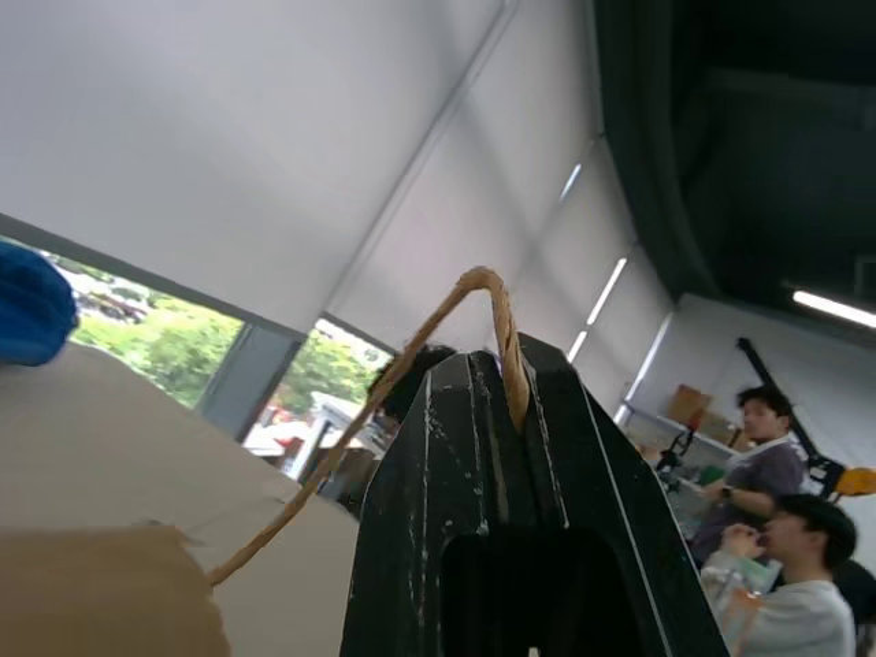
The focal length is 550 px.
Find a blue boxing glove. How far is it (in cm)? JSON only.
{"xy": [37, 307], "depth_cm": 55.1}
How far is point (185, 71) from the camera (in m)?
0.835
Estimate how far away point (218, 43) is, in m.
0.864
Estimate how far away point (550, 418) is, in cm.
6.7
